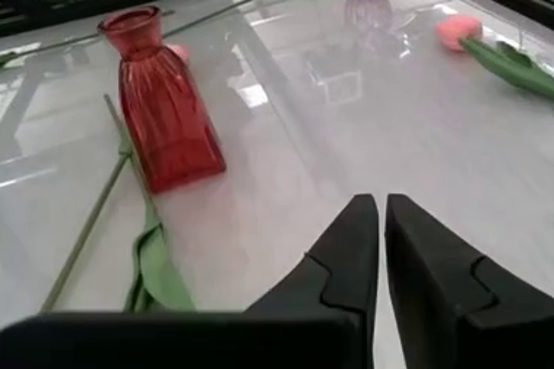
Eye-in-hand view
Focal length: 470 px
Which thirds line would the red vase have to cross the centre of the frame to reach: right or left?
right
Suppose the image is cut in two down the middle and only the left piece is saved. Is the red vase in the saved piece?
yes
